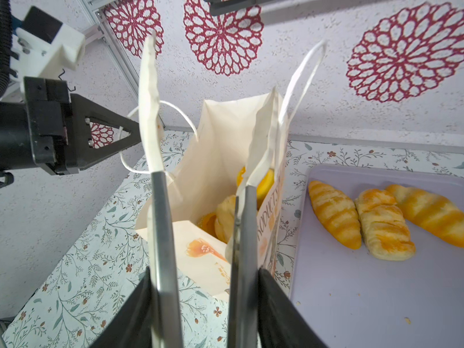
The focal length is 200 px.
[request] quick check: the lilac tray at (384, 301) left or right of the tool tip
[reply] Right
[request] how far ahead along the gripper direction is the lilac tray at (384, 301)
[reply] About 114 millimeters
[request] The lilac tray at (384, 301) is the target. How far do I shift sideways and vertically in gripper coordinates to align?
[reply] Right 267 millimeters and down 210 millimeters
